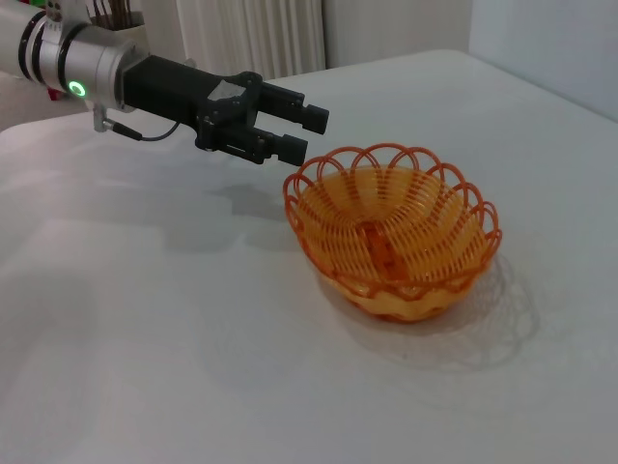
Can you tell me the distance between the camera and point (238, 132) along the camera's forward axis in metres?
0.40

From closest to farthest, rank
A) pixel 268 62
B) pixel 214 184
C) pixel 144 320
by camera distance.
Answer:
1. pixel 144 320
2. pixel 214 184
3. pixel 268 62

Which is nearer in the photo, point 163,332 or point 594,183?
point 163,332

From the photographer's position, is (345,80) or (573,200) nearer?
(573,200)

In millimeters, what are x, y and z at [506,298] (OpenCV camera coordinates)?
(117, 40, 359)

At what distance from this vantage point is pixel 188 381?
32.2cm

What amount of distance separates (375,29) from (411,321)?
133.6 cm

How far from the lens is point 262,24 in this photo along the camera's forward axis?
1.75m

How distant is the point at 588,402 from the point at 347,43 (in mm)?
1591

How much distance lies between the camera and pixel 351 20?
167.5 centimetres

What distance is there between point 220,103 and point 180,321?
149mm

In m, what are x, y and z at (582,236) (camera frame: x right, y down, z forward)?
(0.185, 0.002, 0.409)

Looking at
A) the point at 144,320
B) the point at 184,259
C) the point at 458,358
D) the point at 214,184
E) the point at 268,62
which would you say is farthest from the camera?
the point at 268,62

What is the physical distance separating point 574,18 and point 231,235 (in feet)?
1.37

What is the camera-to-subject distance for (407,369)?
1.037ft

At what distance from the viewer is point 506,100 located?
0.63 m

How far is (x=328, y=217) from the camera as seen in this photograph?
1.399 ft

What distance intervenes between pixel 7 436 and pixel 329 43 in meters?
1.74

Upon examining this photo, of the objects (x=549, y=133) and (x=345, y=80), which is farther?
(x=345, y=80)

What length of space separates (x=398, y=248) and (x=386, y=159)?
0.15 m

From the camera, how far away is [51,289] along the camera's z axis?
1.326 ft

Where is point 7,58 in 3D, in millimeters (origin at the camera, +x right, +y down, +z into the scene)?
(-221, -125, 423)

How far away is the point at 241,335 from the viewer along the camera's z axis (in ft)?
1.15
